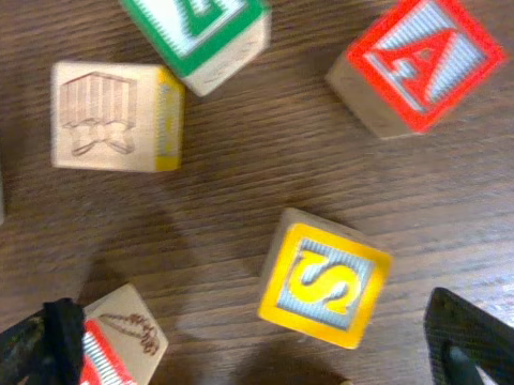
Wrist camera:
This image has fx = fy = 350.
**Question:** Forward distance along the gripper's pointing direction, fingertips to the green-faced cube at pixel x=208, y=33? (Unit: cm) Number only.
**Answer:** 3.4

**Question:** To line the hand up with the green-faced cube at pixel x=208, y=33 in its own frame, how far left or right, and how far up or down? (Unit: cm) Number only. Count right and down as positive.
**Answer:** -0.9, -7.0

